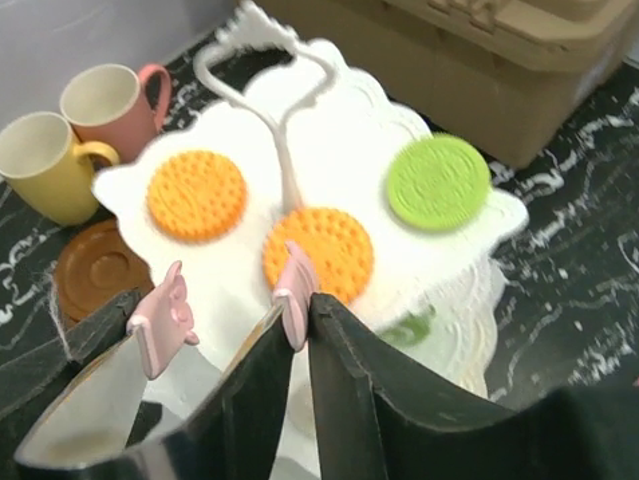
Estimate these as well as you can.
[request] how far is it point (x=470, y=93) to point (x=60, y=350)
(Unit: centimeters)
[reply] 50 cm.
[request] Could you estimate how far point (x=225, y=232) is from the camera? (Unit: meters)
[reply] 0.26 m.
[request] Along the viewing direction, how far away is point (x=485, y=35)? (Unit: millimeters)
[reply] 452 mm.
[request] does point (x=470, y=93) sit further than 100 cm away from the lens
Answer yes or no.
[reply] No.
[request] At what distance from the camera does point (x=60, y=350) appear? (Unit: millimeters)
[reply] 98 mm.
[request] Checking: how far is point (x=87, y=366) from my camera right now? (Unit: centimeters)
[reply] 9 cm.
